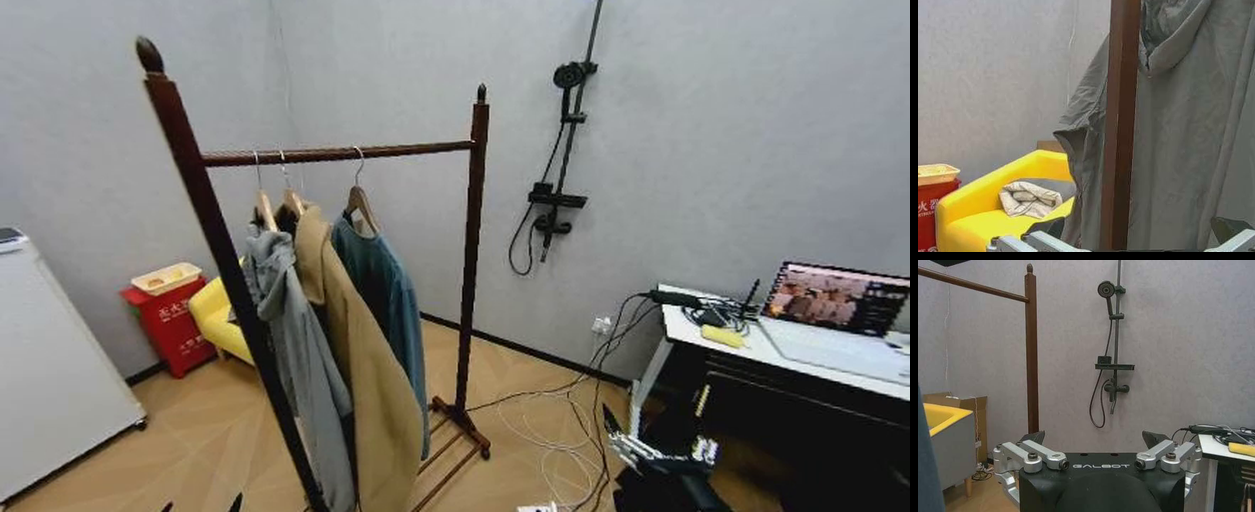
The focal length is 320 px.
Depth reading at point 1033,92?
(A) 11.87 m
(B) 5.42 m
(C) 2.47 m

C

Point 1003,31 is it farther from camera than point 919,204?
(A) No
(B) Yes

B

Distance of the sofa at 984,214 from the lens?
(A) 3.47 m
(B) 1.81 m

B

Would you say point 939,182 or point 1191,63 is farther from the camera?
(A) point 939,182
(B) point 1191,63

A

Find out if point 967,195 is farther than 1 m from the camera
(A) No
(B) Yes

B

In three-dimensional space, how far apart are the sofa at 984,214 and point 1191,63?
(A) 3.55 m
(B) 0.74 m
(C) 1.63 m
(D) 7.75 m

C

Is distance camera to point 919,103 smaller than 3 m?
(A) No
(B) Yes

B

